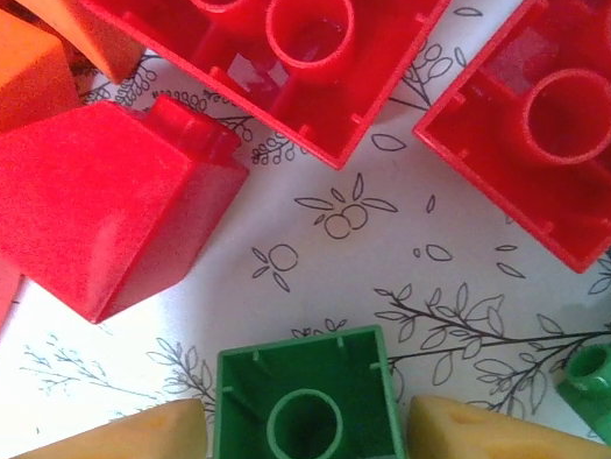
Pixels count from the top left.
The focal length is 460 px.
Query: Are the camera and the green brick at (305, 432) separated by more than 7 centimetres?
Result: yes
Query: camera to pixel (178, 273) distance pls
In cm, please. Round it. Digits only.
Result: 9
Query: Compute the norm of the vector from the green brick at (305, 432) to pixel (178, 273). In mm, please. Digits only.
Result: 41
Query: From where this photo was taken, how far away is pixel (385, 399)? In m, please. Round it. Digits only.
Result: 0.08
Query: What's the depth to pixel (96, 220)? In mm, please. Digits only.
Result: 64
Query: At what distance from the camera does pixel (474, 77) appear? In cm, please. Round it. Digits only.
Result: 7
